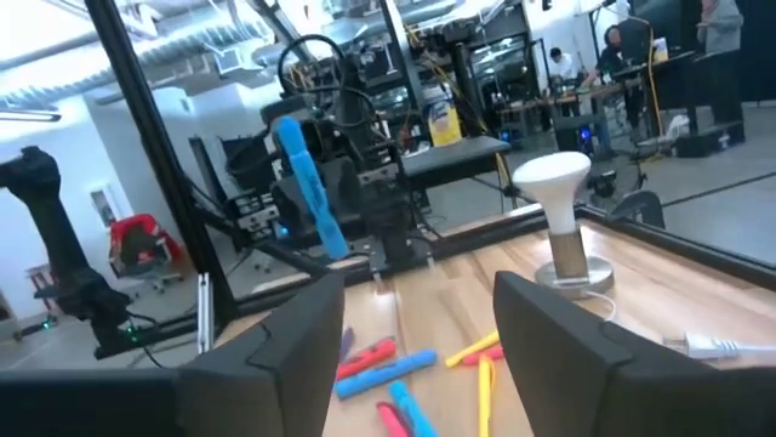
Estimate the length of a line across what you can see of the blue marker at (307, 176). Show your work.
Physical size ≈ 12.5 cm
Edge pixels: (283, 116), (340, 258)
Size in pixels = √((340 − 283)² + (258 − 116)²) = 153 px
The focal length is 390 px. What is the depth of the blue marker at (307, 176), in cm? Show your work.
Distance from the camera = focal length × physical size ÷ size in pixels = 390 × 12.5 ÷ 153 = 31.9 cm
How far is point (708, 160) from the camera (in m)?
3.542
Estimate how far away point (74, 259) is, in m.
0.748
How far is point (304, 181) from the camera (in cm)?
31.6
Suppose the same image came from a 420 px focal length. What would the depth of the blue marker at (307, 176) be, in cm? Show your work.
Distance from the camera = focal length × physical size ÷ size in pixels = 420 × 12.5 ÷ 153 = 34.3 cm
